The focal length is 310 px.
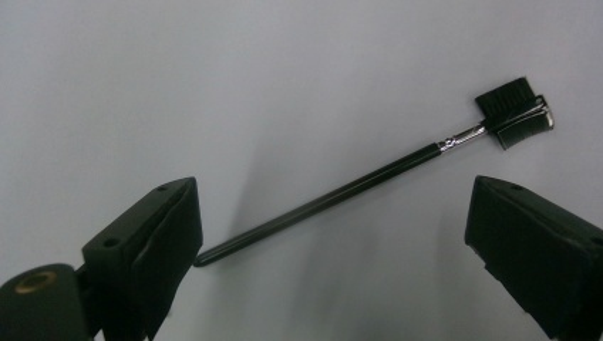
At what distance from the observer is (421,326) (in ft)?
0.418

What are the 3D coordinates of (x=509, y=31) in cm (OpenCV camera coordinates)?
(9.1, -6.1, 13.5)

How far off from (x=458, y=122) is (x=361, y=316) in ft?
0.302

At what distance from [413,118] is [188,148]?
10.0cm

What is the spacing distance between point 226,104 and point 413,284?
112 mm

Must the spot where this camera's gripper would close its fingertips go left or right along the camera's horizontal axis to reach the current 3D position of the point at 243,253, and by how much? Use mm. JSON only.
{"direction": "left", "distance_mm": 35}

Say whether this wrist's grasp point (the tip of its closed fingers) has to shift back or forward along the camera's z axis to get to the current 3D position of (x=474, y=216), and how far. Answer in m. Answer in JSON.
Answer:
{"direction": "back", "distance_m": 0.022}

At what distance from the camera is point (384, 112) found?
0.135 m

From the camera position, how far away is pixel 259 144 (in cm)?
13.7

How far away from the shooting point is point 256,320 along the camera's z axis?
13.1cm

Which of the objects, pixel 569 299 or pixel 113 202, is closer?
pixel 569 299

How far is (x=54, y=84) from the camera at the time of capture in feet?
0.472

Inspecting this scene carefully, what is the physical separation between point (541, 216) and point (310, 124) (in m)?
0.089

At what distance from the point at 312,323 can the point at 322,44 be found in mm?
122

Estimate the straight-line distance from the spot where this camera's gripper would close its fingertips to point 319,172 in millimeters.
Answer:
22

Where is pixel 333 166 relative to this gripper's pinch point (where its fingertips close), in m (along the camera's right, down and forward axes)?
(0.004, -0.009, 0.021)

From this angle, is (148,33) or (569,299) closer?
(569,299)

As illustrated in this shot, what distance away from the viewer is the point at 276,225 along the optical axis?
132 millimetres

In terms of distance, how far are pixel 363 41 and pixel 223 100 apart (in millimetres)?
68

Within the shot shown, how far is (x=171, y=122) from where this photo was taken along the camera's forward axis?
139 millimetres

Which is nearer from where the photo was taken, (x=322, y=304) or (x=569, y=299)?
(x=569, y=299)

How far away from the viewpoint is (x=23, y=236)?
0.139 metres

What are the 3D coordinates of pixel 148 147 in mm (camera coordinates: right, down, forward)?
(-69, -11, 139)

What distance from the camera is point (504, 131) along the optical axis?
129 mm

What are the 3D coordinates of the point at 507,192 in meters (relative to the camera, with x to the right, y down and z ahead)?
(0.053, 0.006, 0.079)
